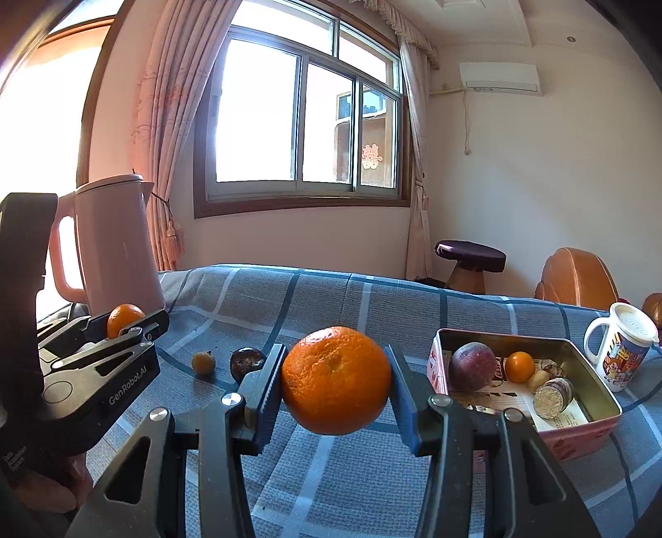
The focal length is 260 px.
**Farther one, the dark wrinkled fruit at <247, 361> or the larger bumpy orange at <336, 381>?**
dark wrinkled fruit

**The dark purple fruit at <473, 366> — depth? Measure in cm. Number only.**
20.5

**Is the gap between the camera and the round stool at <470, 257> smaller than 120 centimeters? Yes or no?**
No.

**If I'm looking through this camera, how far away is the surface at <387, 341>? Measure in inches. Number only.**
11.8

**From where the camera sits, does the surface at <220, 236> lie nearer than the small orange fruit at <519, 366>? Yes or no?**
No.

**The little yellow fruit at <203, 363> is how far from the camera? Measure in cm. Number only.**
23.3

